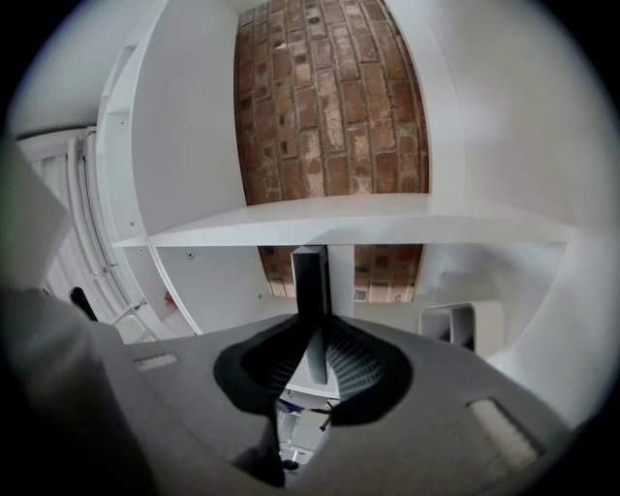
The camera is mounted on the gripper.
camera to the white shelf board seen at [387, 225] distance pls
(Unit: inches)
2.9 in
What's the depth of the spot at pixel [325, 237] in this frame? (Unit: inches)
3.4 in
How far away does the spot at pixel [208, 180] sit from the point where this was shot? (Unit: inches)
9.9 in
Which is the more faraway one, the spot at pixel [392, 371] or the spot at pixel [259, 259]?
the spot at pixel [259, 259]
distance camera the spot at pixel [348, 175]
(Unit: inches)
13.6 in
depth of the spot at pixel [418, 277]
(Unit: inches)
12.4 in
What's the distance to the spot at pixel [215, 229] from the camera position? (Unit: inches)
4.1 in
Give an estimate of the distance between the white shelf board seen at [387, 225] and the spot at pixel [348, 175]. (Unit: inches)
12.7 in
